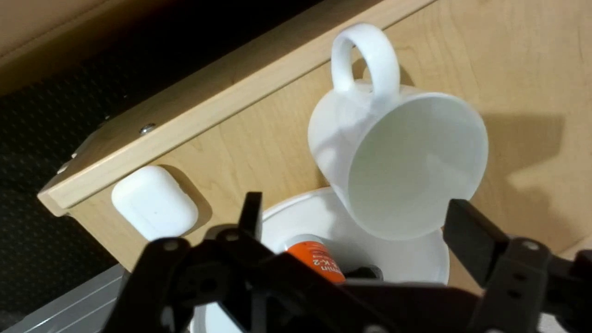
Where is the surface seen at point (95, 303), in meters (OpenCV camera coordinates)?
(-0.492, 0.331, 0.830)

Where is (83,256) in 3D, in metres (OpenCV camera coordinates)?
(-0.681, 0.283, 1.086)

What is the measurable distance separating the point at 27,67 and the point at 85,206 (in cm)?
14.5

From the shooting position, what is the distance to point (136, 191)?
0.781 feet

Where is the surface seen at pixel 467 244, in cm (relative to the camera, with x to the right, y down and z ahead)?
(7.1, 3.1, 14.0)

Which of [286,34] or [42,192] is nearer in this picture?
[42,192]

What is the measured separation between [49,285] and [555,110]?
136.3 cm

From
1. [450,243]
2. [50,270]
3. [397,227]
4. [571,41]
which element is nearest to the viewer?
[450,243]

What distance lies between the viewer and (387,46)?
0.550 feet

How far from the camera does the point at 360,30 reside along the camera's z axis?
0.175 metres

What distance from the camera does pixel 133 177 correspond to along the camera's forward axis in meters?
0.240

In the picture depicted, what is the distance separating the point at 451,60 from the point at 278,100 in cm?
15.0

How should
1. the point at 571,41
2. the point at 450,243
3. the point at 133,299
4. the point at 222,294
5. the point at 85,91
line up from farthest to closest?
the point at 85,91 → the point at 571,41 → the point at 450,243 → the point at 222,294 → the point at 133,299

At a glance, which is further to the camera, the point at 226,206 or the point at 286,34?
the point at 286,34

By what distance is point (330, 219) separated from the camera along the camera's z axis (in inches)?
11.91

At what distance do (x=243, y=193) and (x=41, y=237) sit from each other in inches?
41.67

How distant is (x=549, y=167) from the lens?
36.6cm

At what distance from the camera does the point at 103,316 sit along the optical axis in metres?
0.768

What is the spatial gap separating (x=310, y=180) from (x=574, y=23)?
27.3cm

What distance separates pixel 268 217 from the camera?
0.936ft

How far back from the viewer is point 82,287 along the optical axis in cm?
92.5

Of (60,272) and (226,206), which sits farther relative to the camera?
(60,272)

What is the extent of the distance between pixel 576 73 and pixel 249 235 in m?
0.369
